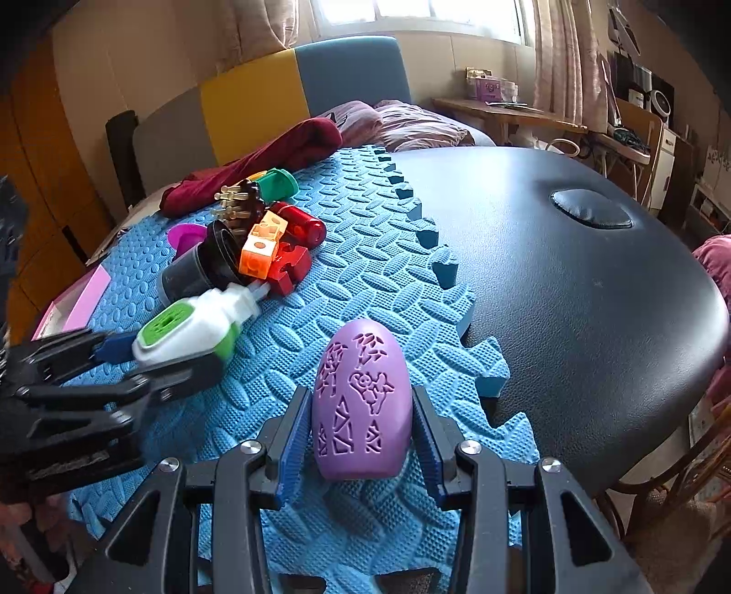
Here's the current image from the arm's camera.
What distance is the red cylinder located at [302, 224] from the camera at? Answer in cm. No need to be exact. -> around 21 cm
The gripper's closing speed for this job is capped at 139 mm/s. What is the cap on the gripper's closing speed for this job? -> The gripper's closing speed is capped at 139 mm/s.
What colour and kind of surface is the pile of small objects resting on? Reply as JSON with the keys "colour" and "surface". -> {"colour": "blue", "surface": "textured foam mat"}
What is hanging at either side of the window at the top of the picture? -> Curtains are hanging at either side of the window.
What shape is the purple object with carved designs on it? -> It is egg-shaped, with a rounded top and a flat bottom end.
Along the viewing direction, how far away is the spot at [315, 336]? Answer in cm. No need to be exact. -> around 16 cm
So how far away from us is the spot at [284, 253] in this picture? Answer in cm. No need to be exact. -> around 19 cm
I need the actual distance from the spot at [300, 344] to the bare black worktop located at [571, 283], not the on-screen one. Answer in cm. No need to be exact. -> around 22 cm
